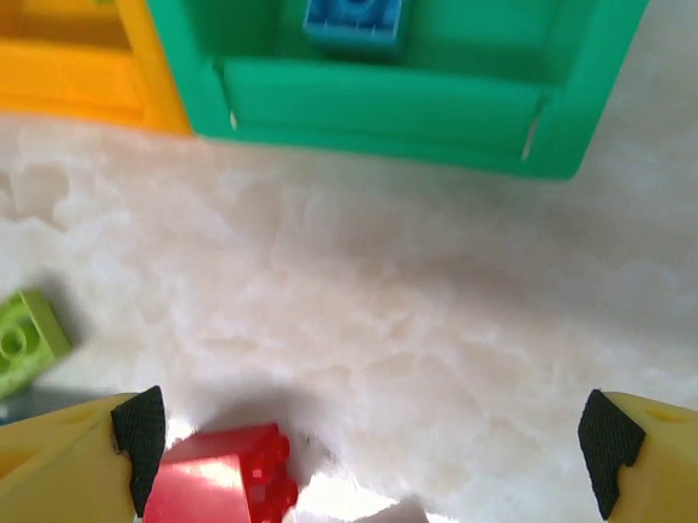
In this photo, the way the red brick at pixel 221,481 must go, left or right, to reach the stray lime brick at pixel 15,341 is left.
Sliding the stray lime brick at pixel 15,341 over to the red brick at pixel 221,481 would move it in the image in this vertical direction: down.
